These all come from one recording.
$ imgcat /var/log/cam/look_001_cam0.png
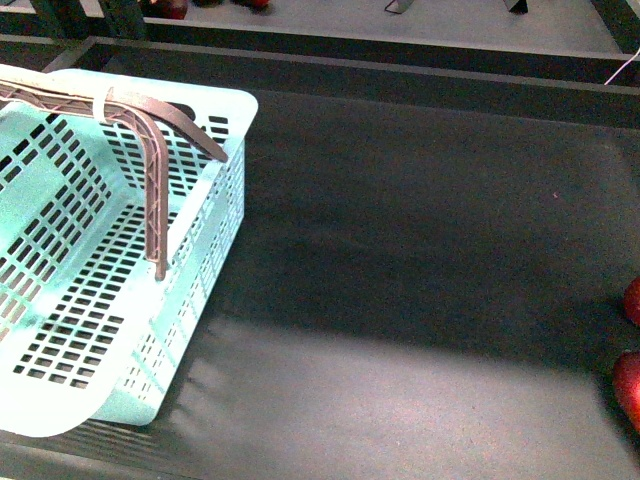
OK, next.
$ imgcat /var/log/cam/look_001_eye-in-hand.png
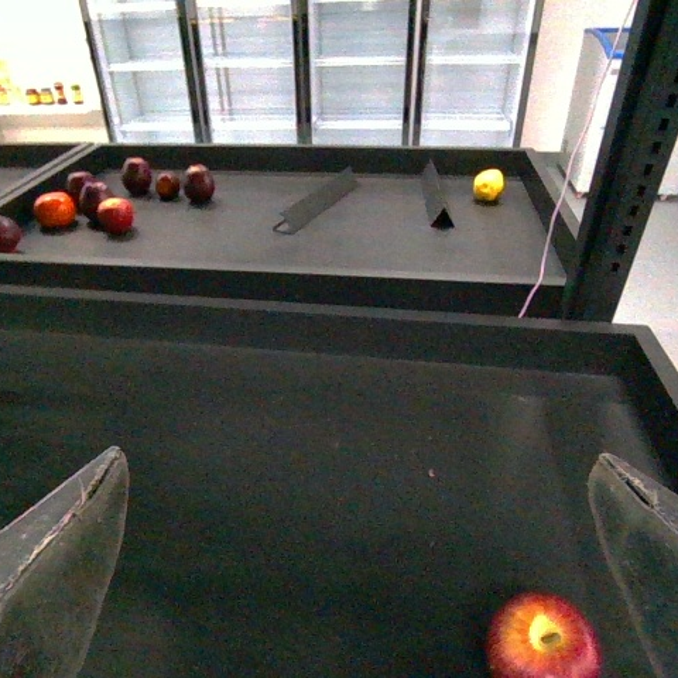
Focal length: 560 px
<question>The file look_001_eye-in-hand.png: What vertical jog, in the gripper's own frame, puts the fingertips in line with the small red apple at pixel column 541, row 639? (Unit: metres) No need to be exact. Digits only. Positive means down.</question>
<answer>+0.32</answer>
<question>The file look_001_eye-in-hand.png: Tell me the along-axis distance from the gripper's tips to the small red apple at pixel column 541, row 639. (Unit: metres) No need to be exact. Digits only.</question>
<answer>0.17</answer>
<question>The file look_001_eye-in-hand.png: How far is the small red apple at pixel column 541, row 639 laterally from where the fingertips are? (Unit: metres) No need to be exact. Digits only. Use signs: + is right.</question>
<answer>+0.16</answer>
